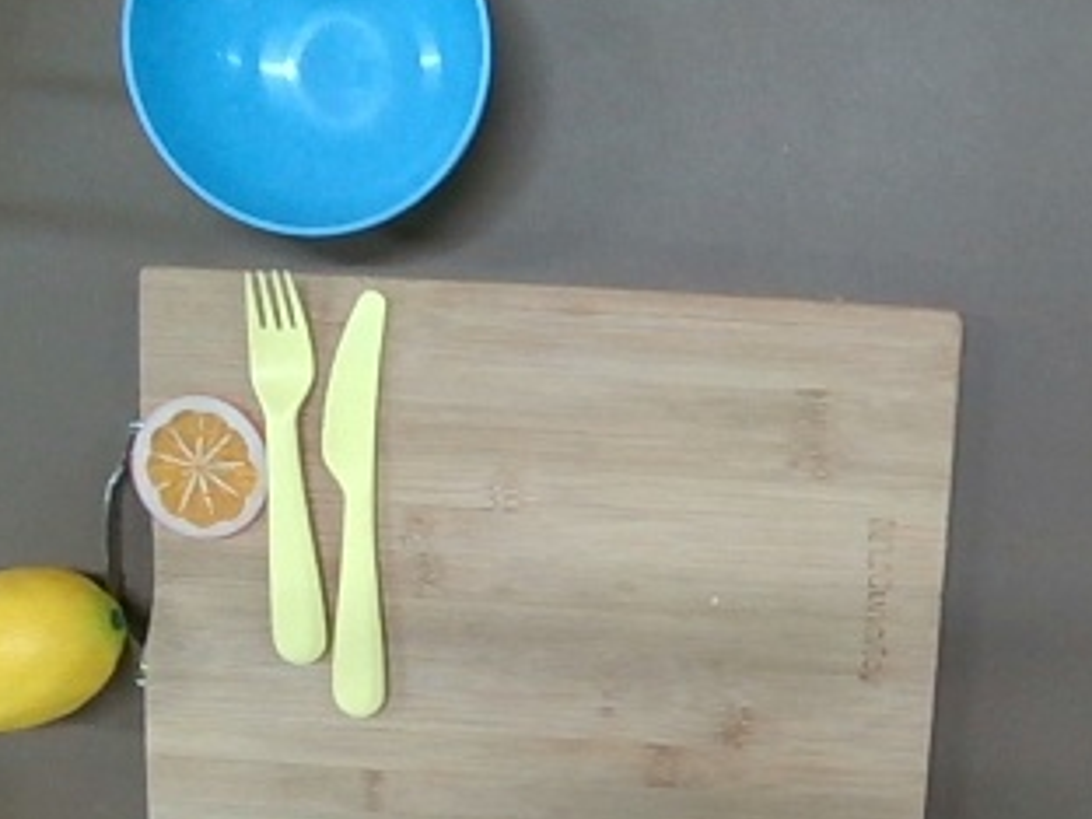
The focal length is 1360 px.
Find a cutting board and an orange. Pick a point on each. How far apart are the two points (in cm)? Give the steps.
Cutting board: at (659, 509), depth ≈ 54.6 cm
Orange: at (201, 463), depth ≈ 54.7 cm
Offset in the image plane ≈ 18.6 cm
Depth offset = 54.7 - 54.6 = 0.1 cm
Total distance = sqrt(offset in the image plane^2 + depth offset^2) = sqrt(18.6^2 + 0.1^2) = 18.6 cm
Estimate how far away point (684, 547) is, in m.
0.549
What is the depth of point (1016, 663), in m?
0.565
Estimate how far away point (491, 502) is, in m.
0.548
